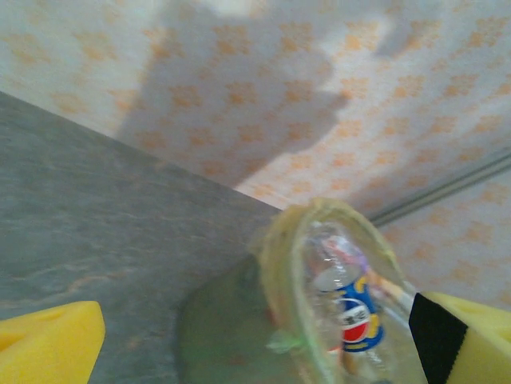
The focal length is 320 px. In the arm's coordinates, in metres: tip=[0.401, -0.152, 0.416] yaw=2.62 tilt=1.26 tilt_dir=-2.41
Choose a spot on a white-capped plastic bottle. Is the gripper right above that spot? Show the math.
White-capped plastic bottle: pixel (338, 266)
Going straight down, the gripper lands: below the image
Error right in the image ≈ 0.212 m
Error up in the image ≈ 0.118 m
Image right, in the arm's axes = (cos(yaw), sin(yaw)) = (cos(2.62), sin(2.62)) = (-0.867, 0.498)
Image up, in the arm's axes = (-sin(yaw), cos(yaw)) = (-0.498, -0.867)
Move = error right × image right + error up × image up = 0.212 × (-0.867, 0.498) + 0.118 × (-0.498, -0.867) = (-0.243, 0.003) m
New position = tip + move = (0.401, -0.152) + (-0.243, 0.003) = (0.158, -0.149) m
Distance to move = √((-0.243)² + 0.003²) = 0.243 m
Lined up (within 0.02 m)? 0.243 ≥ 0.02, so no
